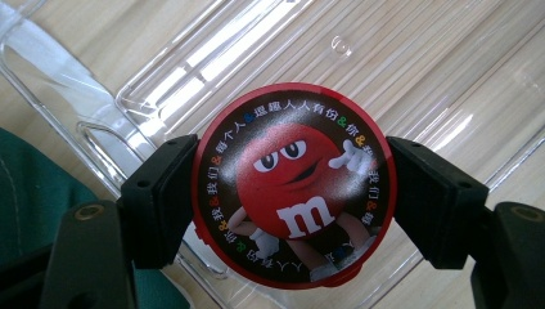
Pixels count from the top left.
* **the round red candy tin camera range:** 7.6 centimeters
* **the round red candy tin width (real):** 5.8 centimeters
